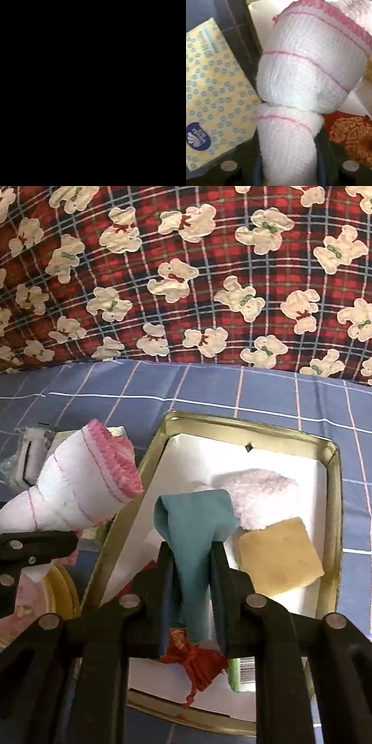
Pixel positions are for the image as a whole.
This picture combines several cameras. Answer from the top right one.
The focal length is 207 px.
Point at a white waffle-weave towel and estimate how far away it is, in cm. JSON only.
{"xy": [296, 94], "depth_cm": 9.3}
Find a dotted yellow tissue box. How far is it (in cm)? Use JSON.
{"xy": [201, 94], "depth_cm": 17.7}
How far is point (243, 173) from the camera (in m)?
0.075
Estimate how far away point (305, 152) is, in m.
0.085
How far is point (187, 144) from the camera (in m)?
0.163
